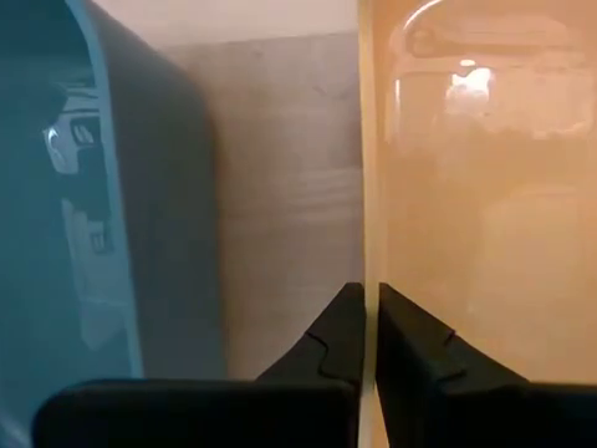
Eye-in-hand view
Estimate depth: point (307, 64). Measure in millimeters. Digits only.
146
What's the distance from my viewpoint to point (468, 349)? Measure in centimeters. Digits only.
6.7
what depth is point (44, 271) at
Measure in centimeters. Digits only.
18.4
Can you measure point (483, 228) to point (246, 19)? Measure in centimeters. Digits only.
11.5
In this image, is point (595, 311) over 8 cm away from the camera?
yes
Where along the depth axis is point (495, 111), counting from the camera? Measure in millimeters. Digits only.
136
